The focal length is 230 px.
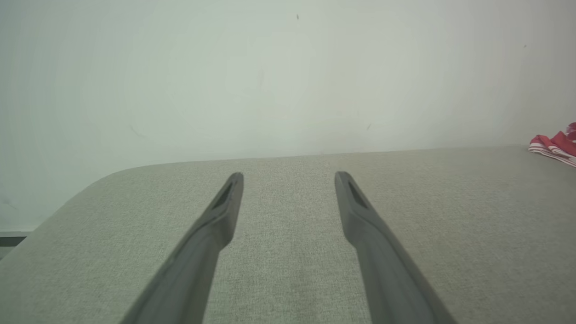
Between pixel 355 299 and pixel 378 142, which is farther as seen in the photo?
pixel 378 142

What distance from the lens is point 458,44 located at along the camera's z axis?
1.711ft

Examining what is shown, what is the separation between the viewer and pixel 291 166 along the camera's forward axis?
1.266ft

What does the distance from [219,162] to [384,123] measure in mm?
431

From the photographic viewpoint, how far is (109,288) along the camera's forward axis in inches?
7.48

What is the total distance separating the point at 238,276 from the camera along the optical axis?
0.645 ft

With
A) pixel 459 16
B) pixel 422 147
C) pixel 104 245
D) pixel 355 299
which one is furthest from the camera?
pixel 422 147

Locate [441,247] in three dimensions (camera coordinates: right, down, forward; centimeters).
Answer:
(15.6, 8.6, 21.7)

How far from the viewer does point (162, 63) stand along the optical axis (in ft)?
1.607

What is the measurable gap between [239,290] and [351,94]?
49.9 cm

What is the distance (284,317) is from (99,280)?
17.9cm

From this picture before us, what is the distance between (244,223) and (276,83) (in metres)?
0.372

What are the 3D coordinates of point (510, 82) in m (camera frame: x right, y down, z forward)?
(0.586, -0.211, 0.569)

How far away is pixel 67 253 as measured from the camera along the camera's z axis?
0.230 m

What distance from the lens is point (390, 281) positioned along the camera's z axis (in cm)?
6.1

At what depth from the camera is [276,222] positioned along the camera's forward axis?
255mm

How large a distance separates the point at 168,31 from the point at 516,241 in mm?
658

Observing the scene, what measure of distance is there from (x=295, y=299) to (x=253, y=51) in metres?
0.485

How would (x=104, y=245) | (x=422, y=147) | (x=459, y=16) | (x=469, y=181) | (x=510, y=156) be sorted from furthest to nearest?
(x=422, y=147) → (x=459, y=16) → (x=510, y=156) → (x=469, y=181) → (x=104, y=245)

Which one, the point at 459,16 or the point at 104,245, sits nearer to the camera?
the point at 104,245

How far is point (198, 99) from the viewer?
1.727 feet

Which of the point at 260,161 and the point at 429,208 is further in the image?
the point at 260,161

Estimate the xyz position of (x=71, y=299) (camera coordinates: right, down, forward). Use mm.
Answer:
(-195, 124, 181)
